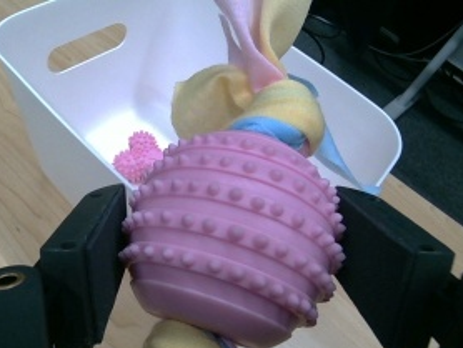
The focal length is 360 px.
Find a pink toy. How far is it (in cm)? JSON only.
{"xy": [232, 253], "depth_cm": 7.6}
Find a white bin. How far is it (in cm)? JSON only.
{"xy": [89, 104], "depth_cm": 36.5}
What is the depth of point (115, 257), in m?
0.089
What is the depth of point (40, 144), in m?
0.283
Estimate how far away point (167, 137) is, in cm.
40.2
